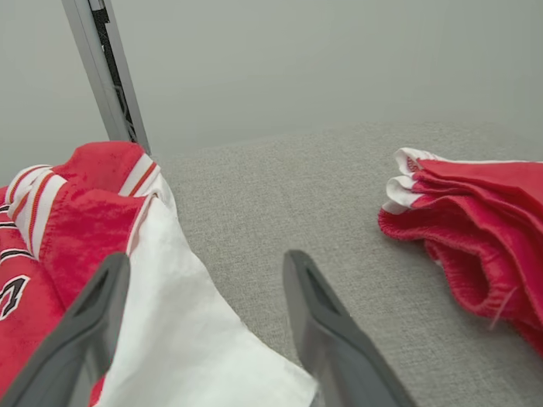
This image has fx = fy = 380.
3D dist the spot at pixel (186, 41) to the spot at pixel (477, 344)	0.516 meters
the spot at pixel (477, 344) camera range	0.185 meters
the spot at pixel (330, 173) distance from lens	0.323 meters
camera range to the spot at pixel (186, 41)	0.544 meters
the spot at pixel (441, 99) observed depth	0.681 meters
